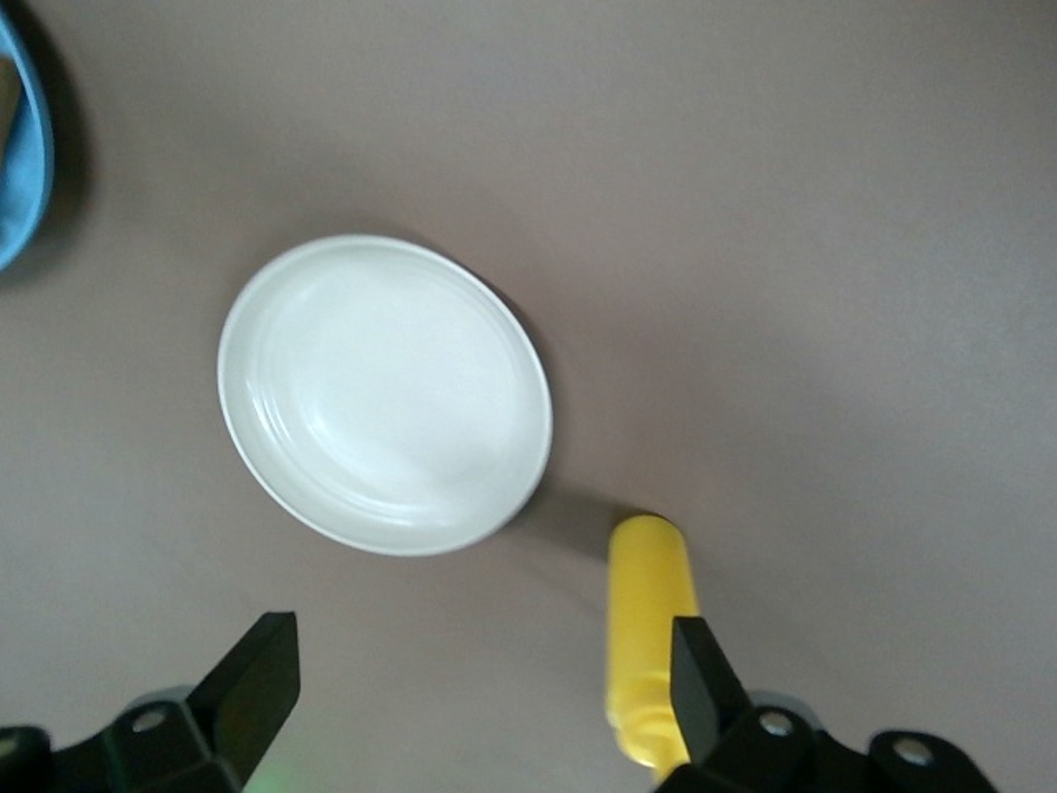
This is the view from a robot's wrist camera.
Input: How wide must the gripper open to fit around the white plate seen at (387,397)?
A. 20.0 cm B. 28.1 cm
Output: A
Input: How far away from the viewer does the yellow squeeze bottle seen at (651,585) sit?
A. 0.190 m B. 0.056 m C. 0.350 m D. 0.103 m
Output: C
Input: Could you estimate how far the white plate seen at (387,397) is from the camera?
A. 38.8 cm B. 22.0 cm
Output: A
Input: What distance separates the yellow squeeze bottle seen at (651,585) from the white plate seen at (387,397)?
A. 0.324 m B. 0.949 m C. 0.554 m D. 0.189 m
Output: D
